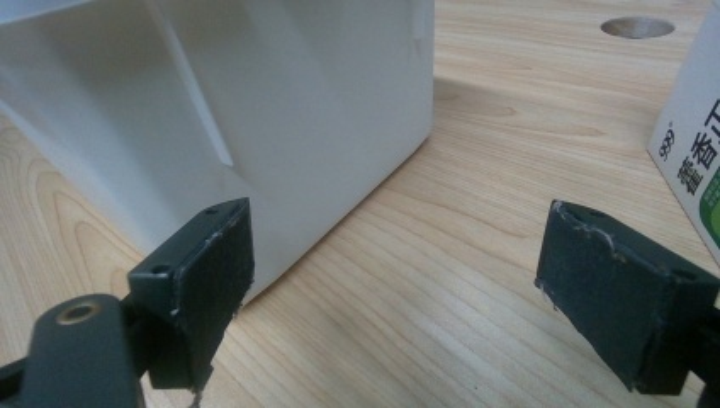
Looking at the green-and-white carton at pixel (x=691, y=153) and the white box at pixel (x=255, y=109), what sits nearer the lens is the white box.
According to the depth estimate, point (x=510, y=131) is 8.5 inches from the camera.
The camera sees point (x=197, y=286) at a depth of 2.7 inches.
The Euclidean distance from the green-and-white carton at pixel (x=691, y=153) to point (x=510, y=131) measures 3.3 inches.
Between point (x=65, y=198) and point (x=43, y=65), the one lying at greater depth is point (x=65, y=198).
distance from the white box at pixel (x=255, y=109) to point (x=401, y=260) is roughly 3.4 inches
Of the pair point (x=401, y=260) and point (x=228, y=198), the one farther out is point (x=401, y=260).
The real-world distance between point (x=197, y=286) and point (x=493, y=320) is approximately 4.2 inches.
